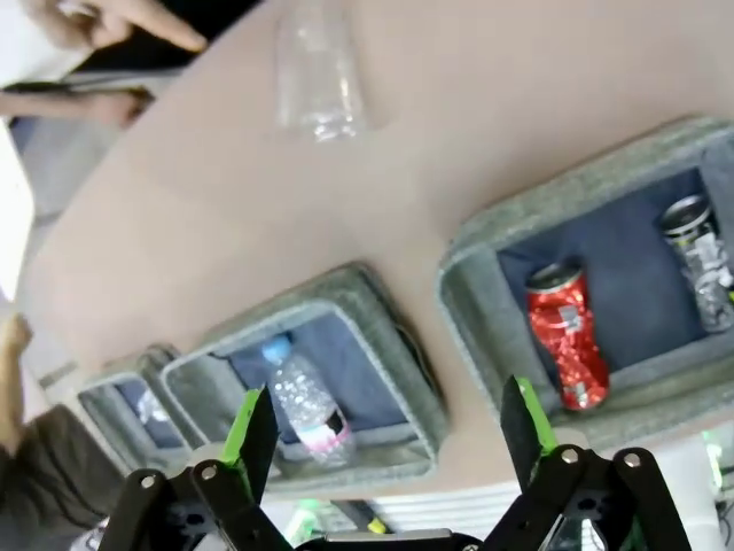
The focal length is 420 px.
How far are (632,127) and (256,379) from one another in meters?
0.50

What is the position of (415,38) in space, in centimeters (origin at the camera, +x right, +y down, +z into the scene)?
(4.3, -21.0, 31.2)

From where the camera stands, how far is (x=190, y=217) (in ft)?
1.54

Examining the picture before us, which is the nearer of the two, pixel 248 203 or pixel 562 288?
pixel 562 288

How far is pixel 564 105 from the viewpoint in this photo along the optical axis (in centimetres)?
29.2

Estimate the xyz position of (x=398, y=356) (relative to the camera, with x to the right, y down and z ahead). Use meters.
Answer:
(0.031, 0.063, 0.379)

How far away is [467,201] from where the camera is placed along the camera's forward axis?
353 mm

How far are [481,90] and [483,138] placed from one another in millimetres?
41

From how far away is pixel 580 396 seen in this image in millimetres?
323

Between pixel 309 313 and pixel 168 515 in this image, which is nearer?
pixel 168 515

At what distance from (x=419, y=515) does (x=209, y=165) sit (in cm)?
72.5

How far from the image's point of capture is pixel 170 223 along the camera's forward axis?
1.595 ft

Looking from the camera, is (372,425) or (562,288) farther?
(372,425)

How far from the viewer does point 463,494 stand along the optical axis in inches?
26.86

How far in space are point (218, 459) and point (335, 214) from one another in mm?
324

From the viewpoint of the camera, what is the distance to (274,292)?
0.47 m

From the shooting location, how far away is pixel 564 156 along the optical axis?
0.31 m

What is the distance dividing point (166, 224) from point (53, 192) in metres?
2.19

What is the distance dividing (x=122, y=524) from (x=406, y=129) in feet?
1.14

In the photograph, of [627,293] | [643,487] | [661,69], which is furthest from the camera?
[627,293]

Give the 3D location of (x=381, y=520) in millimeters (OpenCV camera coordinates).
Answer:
(35, 491, 791)

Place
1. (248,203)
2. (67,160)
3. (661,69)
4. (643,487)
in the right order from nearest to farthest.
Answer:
(643,487) → (661,69) → (248,203) → (67,160)

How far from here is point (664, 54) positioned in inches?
9.43
